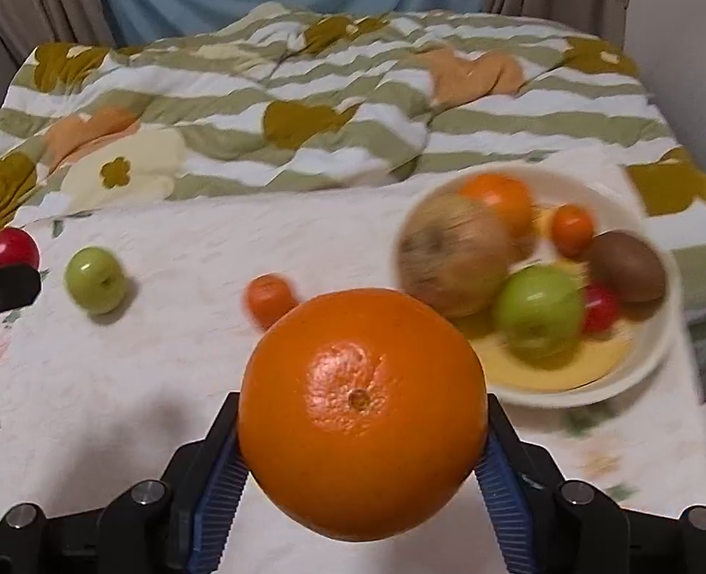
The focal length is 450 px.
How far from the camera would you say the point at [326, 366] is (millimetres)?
89 millimetres.
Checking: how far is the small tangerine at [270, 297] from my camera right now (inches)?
12 inches.
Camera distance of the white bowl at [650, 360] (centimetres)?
22 centimetres.
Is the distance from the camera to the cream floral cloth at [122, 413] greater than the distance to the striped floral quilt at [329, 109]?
Nope.
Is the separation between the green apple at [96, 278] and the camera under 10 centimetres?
Nope.
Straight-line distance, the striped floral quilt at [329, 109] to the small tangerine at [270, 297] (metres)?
0.60 metres.
